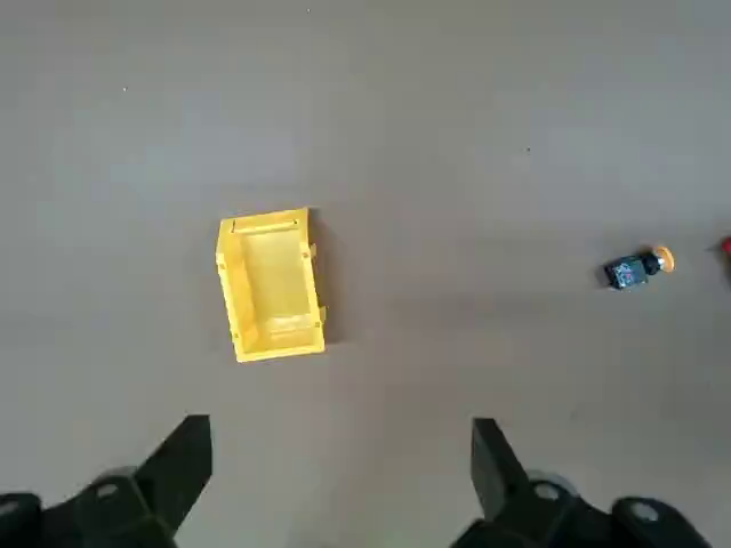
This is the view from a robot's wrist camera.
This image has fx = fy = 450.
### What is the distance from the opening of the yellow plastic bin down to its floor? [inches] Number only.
2.8

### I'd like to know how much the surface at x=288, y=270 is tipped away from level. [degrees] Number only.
1

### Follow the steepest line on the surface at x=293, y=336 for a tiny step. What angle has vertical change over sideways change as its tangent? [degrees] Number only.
81

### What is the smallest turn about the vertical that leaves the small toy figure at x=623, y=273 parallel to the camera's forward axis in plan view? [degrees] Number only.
73

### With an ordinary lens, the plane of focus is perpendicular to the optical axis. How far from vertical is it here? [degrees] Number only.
80

